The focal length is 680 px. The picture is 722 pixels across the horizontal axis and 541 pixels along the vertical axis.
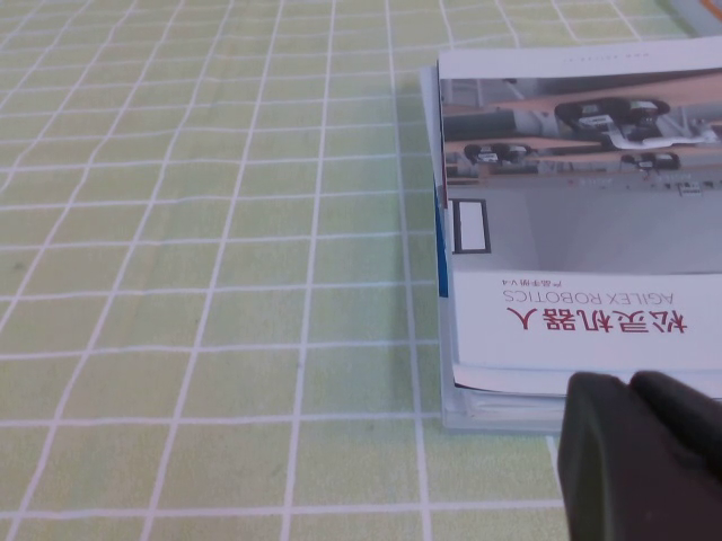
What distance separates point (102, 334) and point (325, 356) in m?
0.113

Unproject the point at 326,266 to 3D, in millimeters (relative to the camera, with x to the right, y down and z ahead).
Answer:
(-19, -6, 352)

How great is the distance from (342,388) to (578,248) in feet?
0.398

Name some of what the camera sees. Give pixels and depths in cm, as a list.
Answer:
- magazine [577,215]: 32.4 cm

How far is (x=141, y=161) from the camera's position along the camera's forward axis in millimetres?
448

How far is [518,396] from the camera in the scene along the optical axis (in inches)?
10.17

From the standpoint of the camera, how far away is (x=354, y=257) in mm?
355

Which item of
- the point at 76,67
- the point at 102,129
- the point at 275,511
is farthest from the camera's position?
the point at 76,67

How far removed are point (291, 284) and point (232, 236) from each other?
57mm

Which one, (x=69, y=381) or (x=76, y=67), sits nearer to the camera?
(x=69, y=381)

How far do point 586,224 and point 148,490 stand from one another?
220 mm

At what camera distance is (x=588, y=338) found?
268 millimetres

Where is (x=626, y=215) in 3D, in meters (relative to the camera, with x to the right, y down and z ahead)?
(0.122, -0.029, 0.321)

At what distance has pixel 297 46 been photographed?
0.555m

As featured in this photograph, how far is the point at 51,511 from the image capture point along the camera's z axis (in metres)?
0.264

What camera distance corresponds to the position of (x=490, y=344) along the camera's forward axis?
0.882ft

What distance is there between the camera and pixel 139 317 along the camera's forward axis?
340mm

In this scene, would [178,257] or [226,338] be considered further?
[178,257]
